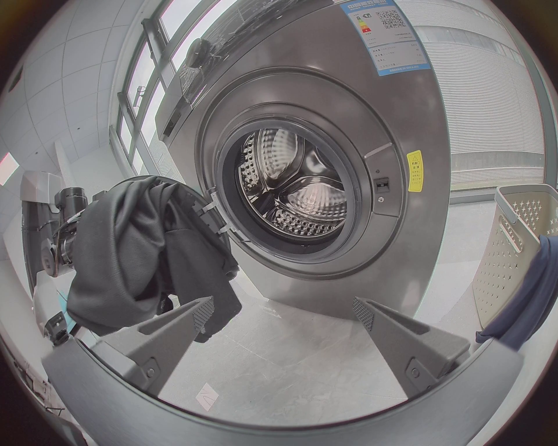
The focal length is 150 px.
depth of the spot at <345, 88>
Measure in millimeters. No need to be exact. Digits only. 136
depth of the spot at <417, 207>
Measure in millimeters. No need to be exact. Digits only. 168
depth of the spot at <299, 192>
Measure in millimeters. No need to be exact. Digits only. 600
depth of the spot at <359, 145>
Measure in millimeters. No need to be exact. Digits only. 174
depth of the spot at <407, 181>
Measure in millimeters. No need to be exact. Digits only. 159
